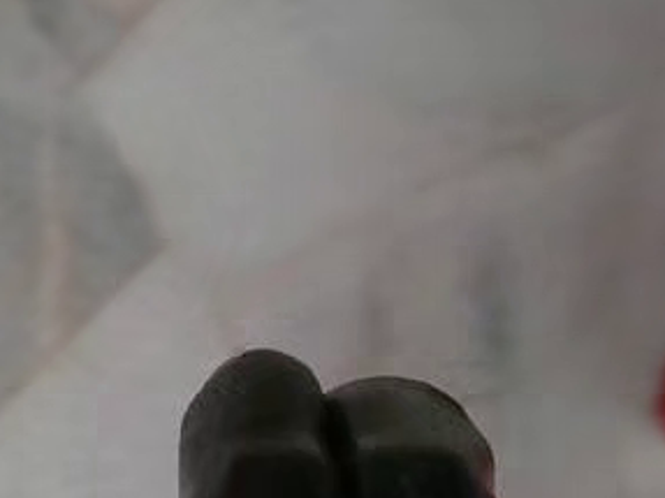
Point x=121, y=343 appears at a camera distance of 63.3 cm.
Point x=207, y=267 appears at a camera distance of 64.3 cm.
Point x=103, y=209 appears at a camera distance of 64.8 cm.
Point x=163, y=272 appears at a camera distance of 64.2 cm.
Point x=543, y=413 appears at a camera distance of 62.7 cm.
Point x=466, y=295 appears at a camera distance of 64.0 cm.
